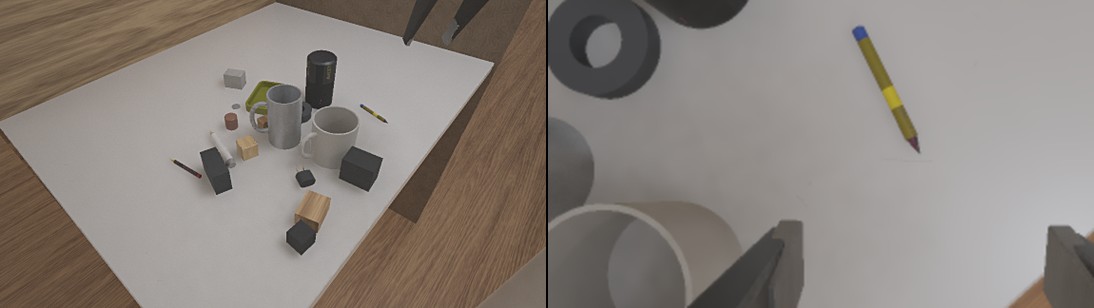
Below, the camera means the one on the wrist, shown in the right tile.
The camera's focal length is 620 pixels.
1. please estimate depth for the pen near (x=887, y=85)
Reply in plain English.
Looks like 14.5 inches.
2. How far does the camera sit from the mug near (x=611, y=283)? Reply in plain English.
The mug near (x=611, y=283) sits about 15.4 inches away.
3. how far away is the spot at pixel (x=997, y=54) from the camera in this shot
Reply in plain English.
It's about 14.4 inches away.
